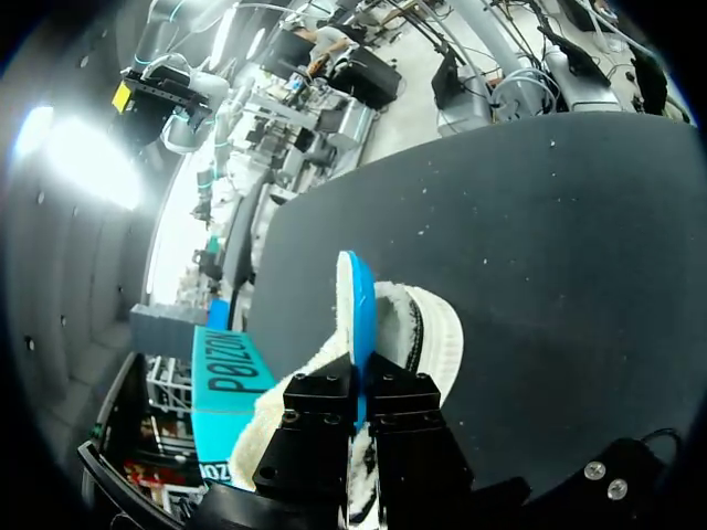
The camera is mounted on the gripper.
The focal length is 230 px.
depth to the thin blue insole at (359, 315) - 11cm
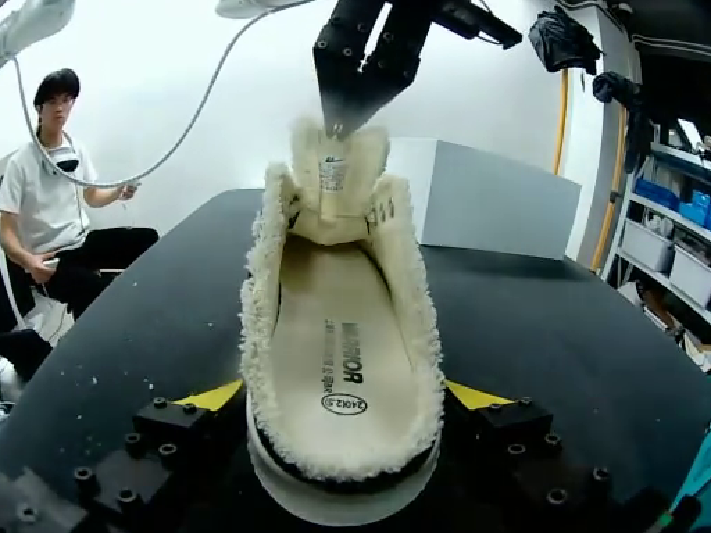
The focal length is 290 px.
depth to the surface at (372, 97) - 11cm
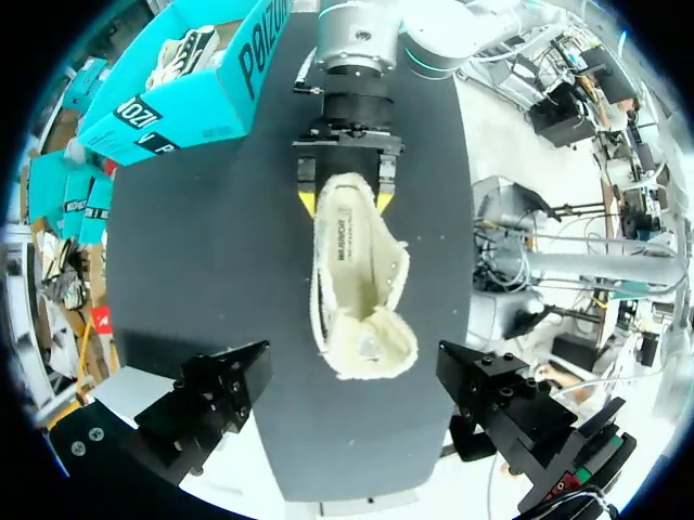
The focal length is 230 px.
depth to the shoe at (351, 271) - 30cm
